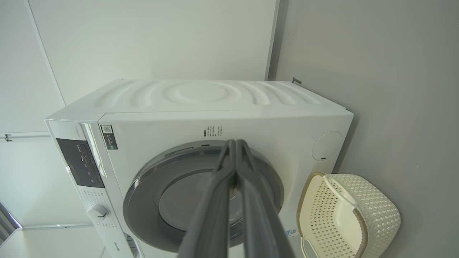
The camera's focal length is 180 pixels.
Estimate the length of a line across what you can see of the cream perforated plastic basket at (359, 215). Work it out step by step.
Actual span ≈ 27.3 cm
Edge pixels: (297, 215), (399, 215)
Span in pixels = 399 − 297 = 102 px
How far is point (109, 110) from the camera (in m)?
0.439
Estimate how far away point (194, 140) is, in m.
0.453
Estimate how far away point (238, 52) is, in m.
0.913
